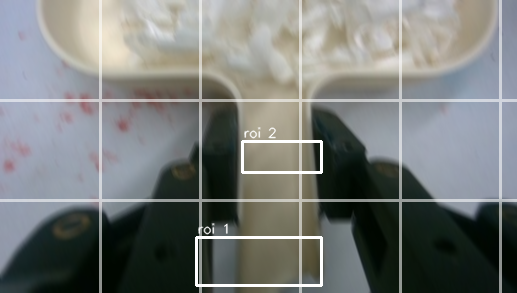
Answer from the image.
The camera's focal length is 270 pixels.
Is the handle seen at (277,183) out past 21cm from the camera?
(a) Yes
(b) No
(b) No

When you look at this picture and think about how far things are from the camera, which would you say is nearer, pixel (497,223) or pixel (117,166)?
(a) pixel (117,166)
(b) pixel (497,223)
(b) pixel (497,223)

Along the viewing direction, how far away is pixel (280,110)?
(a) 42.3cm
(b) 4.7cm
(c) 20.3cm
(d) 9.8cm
(d) 9.8cm

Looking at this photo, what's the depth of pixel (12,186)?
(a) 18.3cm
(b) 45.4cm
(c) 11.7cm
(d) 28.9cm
(c) 11.7cm

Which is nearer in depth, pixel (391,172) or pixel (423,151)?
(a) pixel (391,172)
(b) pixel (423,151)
(a) pixel (391,172)

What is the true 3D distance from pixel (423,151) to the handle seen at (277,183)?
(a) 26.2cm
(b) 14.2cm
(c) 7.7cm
(c) 7.7cm

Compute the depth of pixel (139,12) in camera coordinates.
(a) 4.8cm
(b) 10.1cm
(b) 10.1cm

